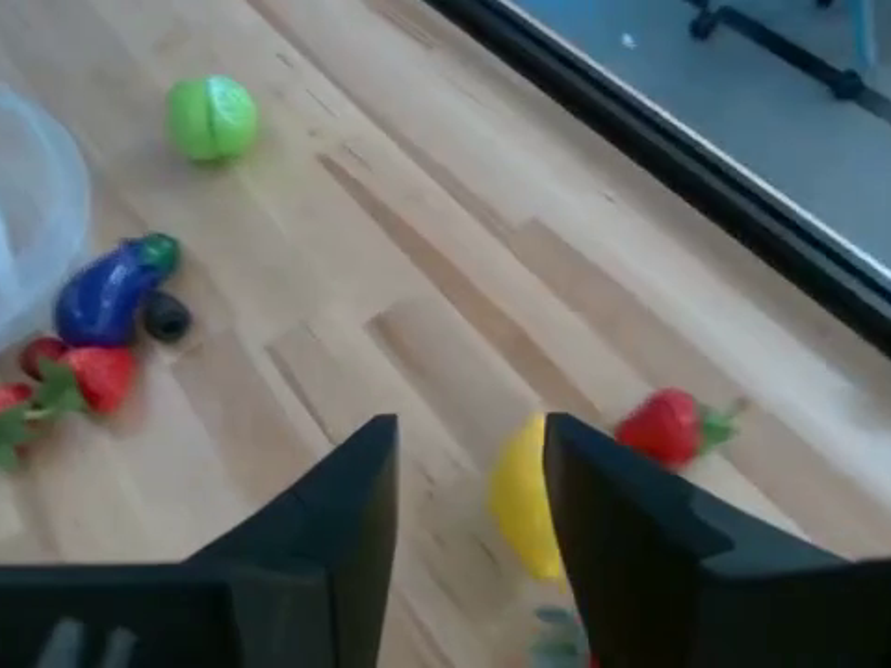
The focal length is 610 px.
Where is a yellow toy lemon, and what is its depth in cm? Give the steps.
Pixel: (518, 503)
Opposite edges: (514, 436), (531, 574)
Apparent span = sqrt((531 - 514)^2 + (574 - 436)^2) = 139 px
Actual span ≈ 5.6 cm
Distance from the camera = focal length * actual span / apparent span = 610 * 5.6 / 139 = 24.6 cm
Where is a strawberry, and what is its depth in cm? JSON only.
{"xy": [672, 429], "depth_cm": 24.8}
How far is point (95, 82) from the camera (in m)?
0.411
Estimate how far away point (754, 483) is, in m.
0.264
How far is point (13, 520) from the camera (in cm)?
27.3
